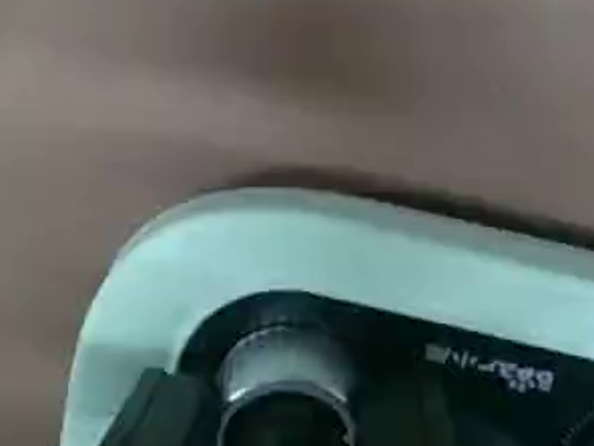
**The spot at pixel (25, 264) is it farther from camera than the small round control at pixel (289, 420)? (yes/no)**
Yes.

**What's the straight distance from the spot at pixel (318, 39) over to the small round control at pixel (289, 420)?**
10.3 cm.

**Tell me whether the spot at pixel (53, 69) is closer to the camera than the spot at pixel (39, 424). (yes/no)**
Yes.

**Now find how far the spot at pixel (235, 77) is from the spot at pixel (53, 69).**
5.0 cm.

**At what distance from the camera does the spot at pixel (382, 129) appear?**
21.2 cm.

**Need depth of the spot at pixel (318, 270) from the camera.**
15.7 cm.

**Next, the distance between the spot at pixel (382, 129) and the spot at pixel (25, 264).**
11.2 cm.

